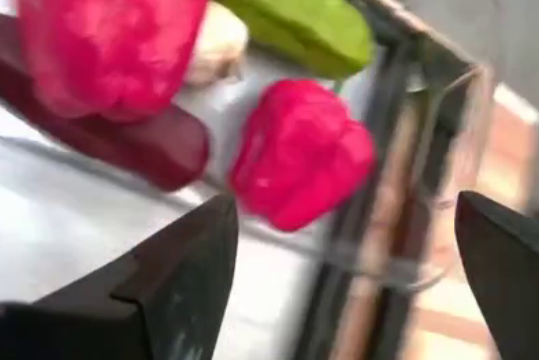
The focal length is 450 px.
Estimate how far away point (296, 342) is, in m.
0.276
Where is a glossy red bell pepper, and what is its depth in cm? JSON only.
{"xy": [301, 149], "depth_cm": 23.5}
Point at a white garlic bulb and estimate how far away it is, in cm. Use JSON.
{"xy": [216, 40], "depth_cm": 20.8}
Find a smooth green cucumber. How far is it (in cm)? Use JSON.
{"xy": [281, 6], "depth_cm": 24.8}
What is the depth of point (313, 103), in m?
0.238
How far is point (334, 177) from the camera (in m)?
0.237
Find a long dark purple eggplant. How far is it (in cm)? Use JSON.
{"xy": [69, 117], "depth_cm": 16.2}
